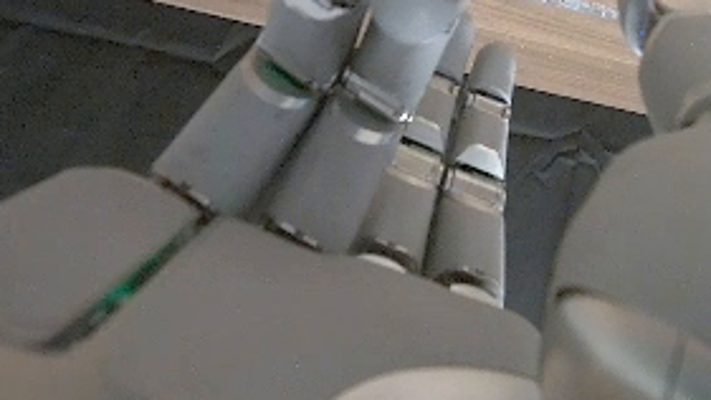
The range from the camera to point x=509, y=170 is 0.622 m.
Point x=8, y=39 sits 0.636 m from the camera.
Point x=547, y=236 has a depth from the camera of 0.622 m.
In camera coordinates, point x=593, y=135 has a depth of 0.615 m.
